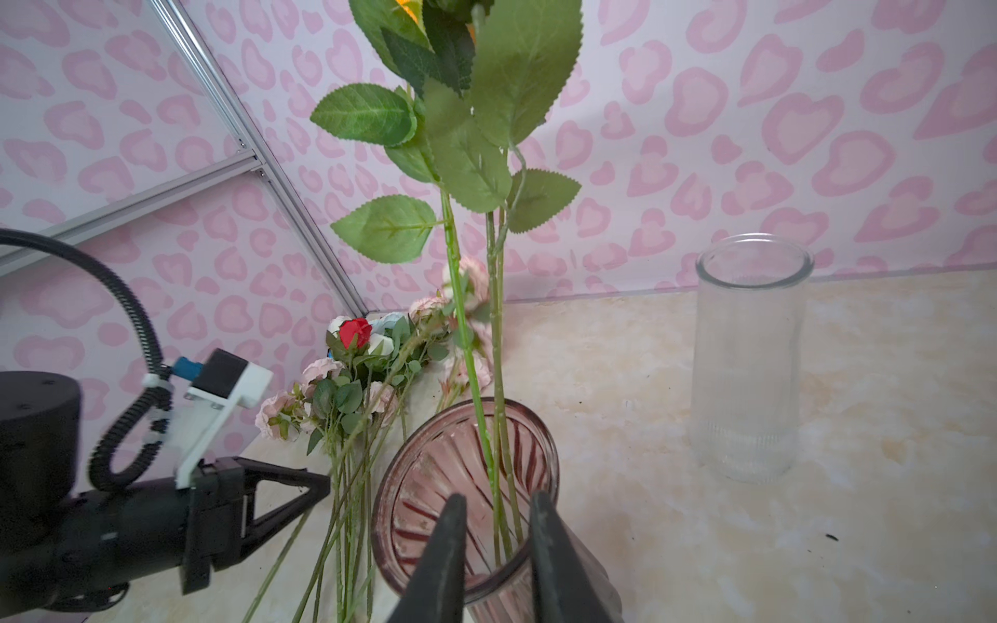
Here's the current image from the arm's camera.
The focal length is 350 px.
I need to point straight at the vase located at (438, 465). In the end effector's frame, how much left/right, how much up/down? 3.1 centimetres to the left / 7.7 centimetres down.
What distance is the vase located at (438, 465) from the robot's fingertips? 11.6 centimetres.
